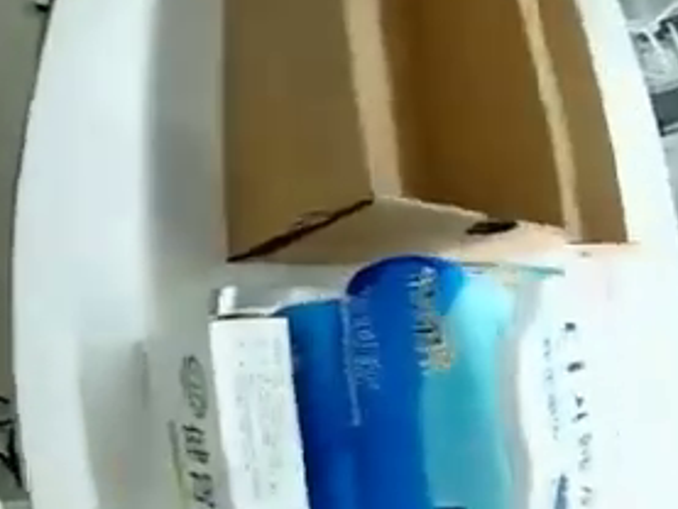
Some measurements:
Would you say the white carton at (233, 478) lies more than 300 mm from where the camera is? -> No
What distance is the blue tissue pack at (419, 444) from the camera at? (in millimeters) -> Roughly 150 mm
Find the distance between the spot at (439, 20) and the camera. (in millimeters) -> Roughly 327 mm
